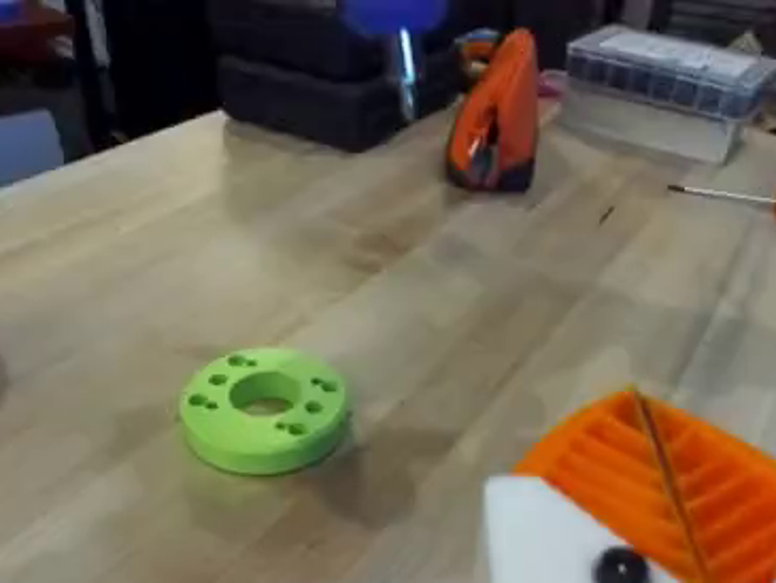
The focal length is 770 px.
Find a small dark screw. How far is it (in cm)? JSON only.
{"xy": [621, 567], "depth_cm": 11.0}
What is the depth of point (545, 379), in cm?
48.0
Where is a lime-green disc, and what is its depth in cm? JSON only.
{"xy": [264, 401], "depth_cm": 43.6}
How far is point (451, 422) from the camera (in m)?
0.441
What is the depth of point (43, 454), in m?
0.394
